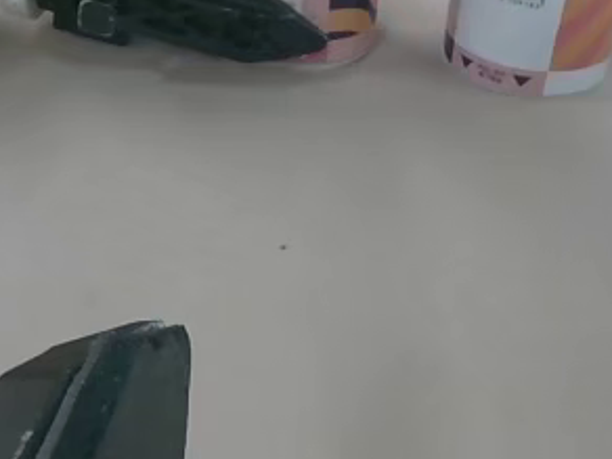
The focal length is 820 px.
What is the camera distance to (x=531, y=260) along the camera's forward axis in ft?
0.720

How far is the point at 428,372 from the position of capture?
18.7cm

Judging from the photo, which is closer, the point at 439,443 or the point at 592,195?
the point at 439,443

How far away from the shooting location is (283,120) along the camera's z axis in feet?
0.907

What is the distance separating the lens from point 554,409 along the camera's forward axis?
17.8 cm

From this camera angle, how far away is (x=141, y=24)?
29.9 cm

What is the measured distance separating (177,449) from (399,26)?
0.272 meters

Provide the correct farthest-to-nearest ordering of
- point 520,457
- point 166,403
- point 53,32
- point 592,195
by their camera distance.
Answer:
point 53,32 → point 592,195 → point 520,457 → point 166,403

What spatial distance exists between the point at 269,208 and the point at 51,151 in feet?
0.236

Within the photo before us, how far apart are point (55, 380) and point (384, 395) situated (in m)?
0.115

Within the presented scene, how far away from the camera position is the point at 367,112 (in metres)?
0.282

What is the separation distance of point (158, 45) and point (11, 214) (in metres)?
0.111

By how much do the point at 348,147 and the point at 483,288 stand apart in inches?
2.95

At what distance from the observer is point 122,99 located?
0.285 metres

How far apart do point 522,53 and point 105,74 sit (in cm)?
14.8

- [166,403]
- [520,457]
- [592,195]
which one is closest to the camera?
[166,403]

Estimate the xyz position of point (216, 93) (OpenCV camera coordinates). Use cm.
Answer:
(-3.0, -4.7, 28.9)

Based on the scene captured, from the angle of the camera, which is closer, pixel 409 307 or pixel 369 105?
pixel 409 307

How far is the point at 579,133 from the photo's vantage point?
0.276m

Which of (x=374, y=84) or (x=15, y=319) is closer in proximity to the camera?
(x=15, y=319)

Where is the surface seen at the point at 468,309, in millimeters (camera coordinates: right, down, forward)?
(41, 20, 204)

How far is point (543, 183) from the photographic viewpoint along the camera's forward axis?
0.250m

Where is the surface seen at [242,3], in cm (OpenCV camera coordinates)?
(-2.2, -7.8, 29.2)
